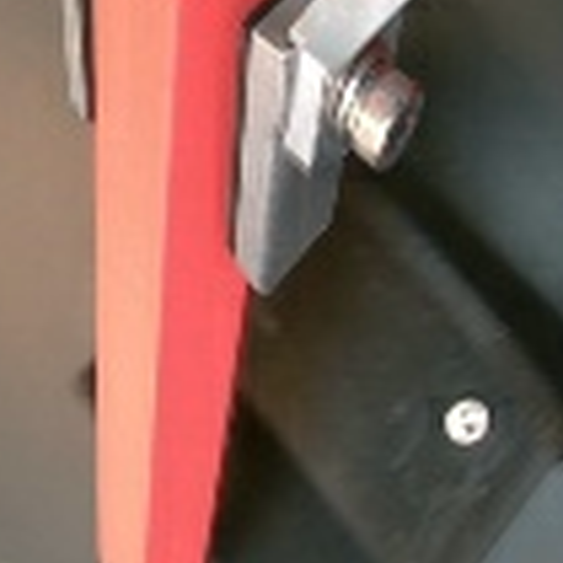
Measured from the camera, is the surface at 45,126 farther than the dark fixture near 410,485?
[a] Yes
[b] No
[a] Yes
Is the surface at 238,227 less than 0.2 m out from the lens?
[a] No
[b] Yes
[b] Yes
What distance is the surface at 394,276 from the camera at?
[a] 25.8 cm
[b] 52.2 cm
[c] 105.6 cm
[a] 25.8 cm
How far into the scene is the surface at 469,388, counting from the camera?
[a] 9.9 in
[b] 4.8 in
[a] 9.9 in
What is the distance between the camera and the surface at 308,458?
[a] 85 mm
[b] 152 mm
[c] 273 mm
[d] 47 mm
[c] 273 mm
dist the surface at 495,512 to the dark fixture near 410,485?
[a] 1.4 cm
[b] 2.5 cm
[b] 2.5 cm
